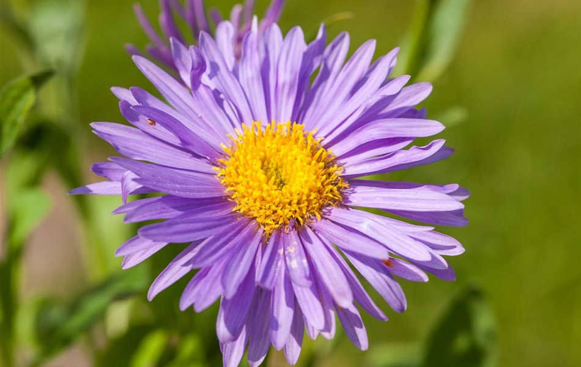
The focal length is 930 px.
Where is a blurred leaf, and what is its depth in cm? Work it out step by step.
Location: (82, 311)
Edge pixels: (38, 339), (140, 274)
Size in pixels = sqrt((140 - 38)^2 + (339 - 274)^2) = 121 px
True size ≈ 1.7 cm
Distance from the camera = focal length * true size / size in pixels = 930 * 1.7 / 121 = 13.1 cm
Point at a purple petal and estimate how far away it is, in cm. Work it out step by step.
Location: (148, 147)
Edge pixels: (90, 125), (213, 171)
Size in pixels = sqrt((213 - 90)^2 + (171 - 125)^2) = 131 px
True size ≈ 1.5 cm
Distance from the camera = focal length * true size / size in pixels = 930 * 1.5 / 131 = 10.6 cm
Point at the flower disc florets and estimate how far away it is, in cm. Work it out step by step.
Location: (279, 175)
Edge pixels: (219, 160), (339, 192)
Size in pixels = sqrt((339 - 219)^2 + (192 - 160)^2) = 124 px
True size ≈ 1.6 cm
Distance from the camera = focal length * true size / size in pixels = 930 * 1.6 / 124 = 12.0 cm
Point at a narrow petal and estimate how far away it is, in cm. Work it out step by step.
Location: (400, 199)
Edge pixels: (347, 195), (463, 205)
Size in pixels = sqrt((463 - 347)^2 + (205 - 195)^2) = 116 px
True size ≈ 1.4 cm
Distance from the camera = focal length * true size / size in pixels = 930 * 1.4 / 116 = 11.2 cm
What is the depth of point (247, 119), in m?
0.118
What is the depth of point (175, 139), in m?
0.110
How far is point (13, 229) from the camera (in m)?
0.128
